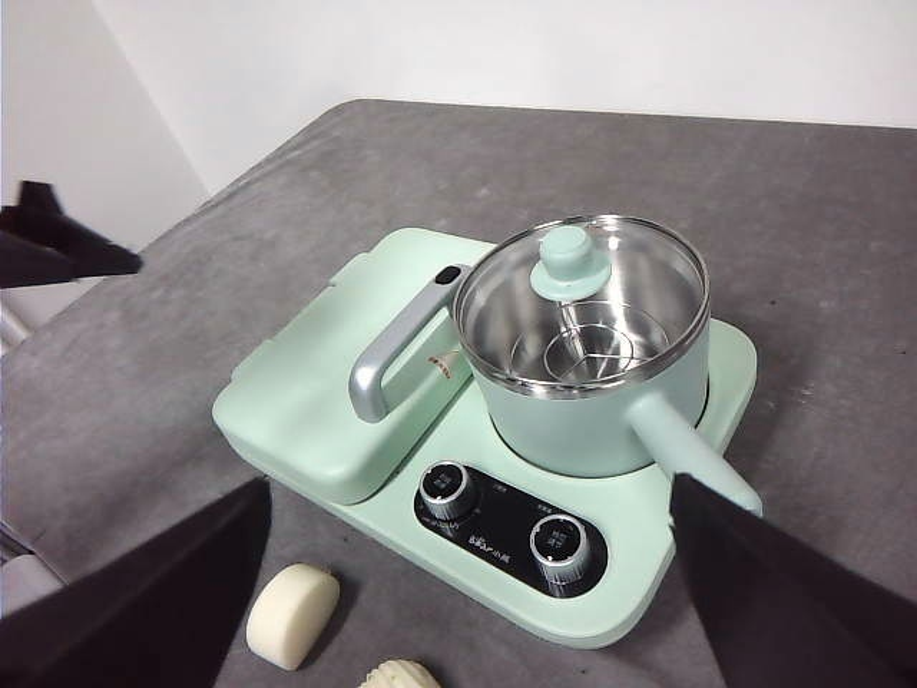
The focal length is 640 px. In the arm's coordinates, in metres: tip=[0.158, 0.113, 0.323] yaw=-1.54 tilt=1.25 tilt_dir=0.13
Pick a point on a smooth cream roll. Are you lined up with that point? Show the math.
Smooth cream roll: pixel (294, 612)
Going straight down, the gripper lands: below the image
Offset right in the image ≈ -0.191 m
Offset up in the image ≈ 0.130 m
Image right, in the arm's axes = (cos(yaw), sin(yaw)) = (cos(-1.54), sin(-1.54)) = (0.031, -1.000)
Image up, in the arm's axes = (-sin(yaw), cos(yaw)) = (1.000, 0.031)
Move = offset right * image right + offset up * image up = -0.191 * (0.031, -1.000) + 0.130 * (1.000, 0.031) = (0.124, 0.195) m
Goal = tip + move = (0.158, 0.113) + (0.124, 0.195) = (0.282, 0.308) m
Distance to move = sqrt(0.124^2 + 0.195^2) = 0.231 m
Lined up (within 0.02 m)? 0.231 >= 0.02, so no
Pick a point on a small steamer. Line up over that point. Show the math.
Small steamer: pixel (602, 417)
Going straight down, the gripper lands: below the image
Offset right in the image ≈ 0.025 m
Offset up in the image ≈ 0.176 m
Image right, in the arm's axes = (cos(yaw), sin(yaw)) = (cos(-1.54), sin(-1.54)) = (0.031, -1.000)
Image up, in the arm's axes = (-sin(yaw), cos(yaw)) = (1.000, 0.031)
Move = offset right * image right + offset up * image up = 0.025 * (0.031, -1.000) + 0.176 * (1.000, 0.031) = (0.177, -0.020) m
Goal = tip + move = (0.158, 0.113) + (0.177, -0.020) = (0.335, 0.093) m
Distance to move = sqrt(0.177^2 + (-0.020)^2) = 0.178 m
Lined up to begin with (within 0.02 m)? 0.178 >= 0.02, so no
